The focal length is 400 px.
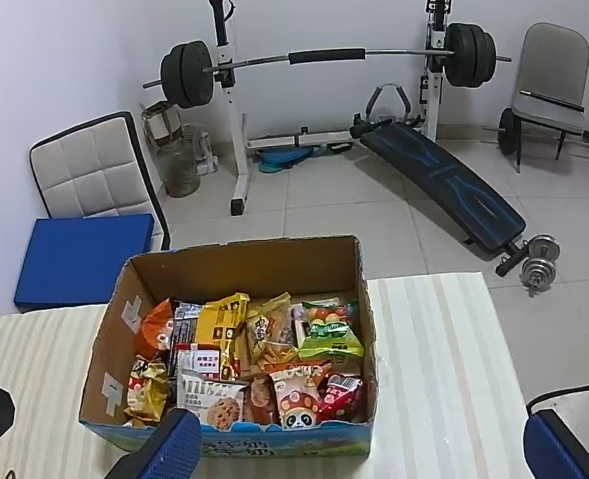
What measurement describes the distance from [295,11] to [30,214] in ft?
4.678

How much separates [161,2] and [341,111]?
113.4 cm

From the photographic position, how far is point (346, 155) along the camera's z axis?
216.4 cm

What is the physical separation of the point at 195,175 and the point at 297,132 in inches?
23.76

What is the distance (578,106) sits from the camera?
5.231ft

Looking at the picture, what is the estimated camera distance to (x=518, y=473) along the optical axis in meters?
0.336

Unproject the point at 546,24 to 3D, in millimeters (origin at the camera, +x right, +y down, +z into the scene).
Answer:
(1204, -1180, 1516)

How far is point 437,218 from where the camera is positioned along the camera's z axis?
1.695 metres

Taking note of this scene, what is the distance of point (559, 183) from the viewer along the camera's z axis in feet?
5.920

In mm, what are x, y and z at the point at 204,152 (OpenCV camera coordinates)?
(-513, -493, 2168)

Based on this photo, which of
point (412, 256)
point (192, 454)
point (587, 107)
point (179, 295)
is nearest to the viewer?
point (192, 454)

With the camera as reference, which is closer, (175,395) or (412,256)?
(175,395)

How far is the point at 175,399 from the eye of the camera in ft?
1.494

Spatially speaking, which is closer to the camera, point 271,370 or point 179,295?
point 271,370

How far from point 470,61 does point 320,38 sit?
73.3 cm

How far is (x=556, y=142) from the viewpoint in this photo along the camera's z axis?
203.5 cm

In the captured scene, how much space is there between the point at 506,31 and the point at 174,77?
1.609 m

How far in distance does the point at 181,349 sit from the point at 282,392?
0.143m

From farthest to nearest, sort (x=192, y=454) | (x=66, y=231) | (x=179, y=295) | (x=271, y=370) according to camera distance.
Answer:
(x=66, y=231) > (x=179, y=295) > (x=271, y=370) > (x=192, y=454)

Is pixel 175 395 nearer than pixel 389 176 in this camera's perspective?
Yes

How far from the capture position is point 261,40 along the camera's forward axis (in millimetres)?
1796

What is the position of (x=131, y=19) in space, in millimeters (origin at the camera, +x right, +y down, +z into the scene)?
(-834, -1089, 1605)

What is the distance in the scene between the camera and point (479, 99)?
200.5 cm
